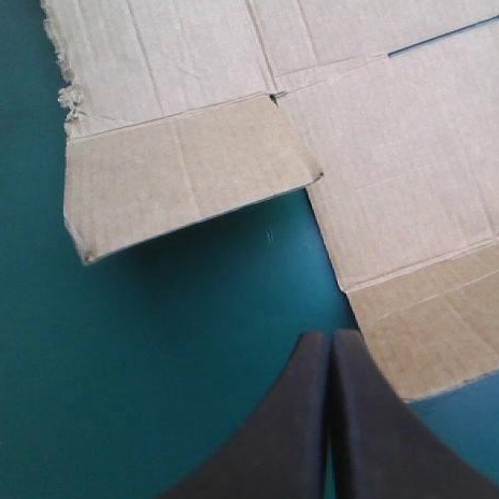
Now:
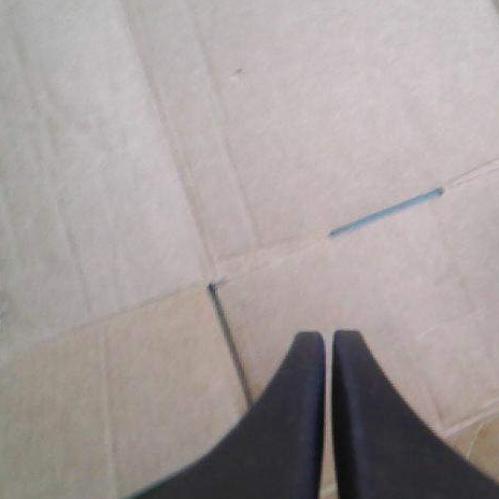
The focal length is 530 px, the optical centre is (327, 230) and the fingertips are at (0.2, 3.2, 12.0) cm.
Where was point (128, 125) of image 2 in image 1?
out of view
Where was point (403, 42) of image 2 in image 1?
out of view
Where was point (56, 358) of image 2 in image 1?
[132, 136]
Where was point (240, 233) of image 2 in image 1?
[300, 51]
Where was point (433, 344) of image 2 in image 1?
[488, 158]
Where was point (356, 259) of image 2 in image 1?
[414, 78]
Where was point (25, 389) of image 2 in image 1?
[105, 155]
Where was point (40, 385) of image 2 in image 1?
[119, 152]
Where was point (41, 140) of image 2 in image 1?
out of view
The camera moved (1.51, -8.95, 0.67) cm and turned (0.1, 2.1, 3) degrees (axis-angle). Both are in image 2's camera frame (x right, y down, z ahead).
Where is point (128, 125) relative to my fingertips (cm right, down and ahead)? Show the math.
Same point in image 1: out of view, so can't triangulate
Depth by eye ≈ 26.0 cm
Right of the camera = (x - centre x) · depth / focal length = (128 - 327) · 26.0 / 530 = -9.8 cm
Down from the camera = (y - centre y) · depth / focal length = (125 - 230) · 26.0 / 530 = -5.2 cm
From the fingertips = (right, down, depth) - fingertips = (-9.8, -5.2, 26.0) - (0.2, 3.2, 12.0) = (-10.0, -8.4, 14.0) cm
Between the fingers? no
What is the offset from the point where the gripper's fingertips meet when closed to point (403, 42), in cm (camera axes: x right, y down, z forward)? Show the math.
Same point in image 1: out of view, so can't triangulate
Depth by eye ≈ 26.7 cm
Right of the camera = (x - centre x) · depth / focal length = (403 - 327) · 26.7 / 530 = 3.8 cm
Down from the camera = (y - centre y) · depth / focal length = (42 - 230) · 26.7 / 530 = -9.5 cm
From the fingertips = (right, down, depth) - fingertips = (3.8, -9.5, 26.7) - (0.2, 3.2, 12.0) = (3.6, -12.7, 14.7) cm
Between the fingers? no
